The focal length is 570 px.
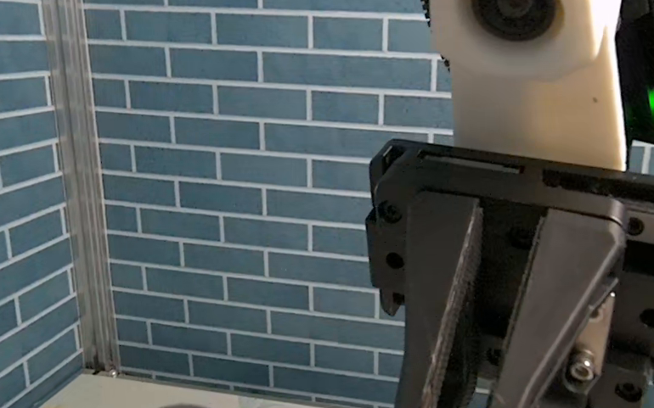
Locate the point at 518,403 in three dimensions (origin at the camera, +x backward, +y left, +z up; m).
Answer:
(-0.135, -0.047, -0.046)

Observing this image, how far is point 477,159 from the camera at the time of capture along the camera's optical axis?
16.6 cm

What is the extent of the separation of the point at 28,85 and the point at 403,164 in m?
0.712

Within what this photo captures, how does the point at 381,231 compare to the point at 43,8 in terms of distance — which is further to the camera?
the point at 43,8

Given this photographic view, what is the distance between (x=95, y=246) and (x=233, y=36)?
13.69 inches

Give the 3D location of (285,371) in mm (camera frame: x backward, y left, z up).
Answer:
(-840, 52, -225)

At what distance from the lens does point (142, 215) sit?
0.843 m

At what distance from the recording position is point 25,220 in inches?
30.51

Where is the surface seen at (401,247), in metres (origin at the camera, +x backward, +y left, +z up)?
(-0.164, -0.022, -0.012)

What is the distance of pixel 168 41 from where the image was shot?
76.2 cm

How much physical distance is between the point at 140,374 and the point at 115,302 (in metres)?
0.112

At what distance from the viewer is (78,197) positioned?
0.837 m

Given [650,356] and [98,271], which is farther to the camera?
[98,271]

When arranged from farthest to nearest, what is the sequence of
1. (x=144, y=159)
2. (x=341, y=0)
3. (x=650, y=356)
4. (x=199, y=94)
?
(x=144, y=159) → (x=199, y=94) → (x=341, y=0) → (x=650, y=356)

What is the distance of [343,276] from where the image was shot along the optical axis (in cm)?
77.3

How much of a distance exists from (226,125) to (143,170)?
14.0 centimetres

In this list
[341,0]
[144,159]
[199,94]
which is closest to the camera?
[341,0]

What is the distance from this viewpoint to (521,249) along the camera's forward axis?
148 mm

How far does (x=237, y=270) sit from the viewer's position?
82.0cm

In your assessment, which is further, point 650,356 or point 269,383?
point 269,383

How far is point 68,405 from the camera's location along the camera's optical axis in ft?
2.569

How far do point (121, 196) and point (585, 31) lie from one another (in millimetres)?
815

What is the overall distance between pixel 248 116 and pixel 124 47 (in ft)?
0.602
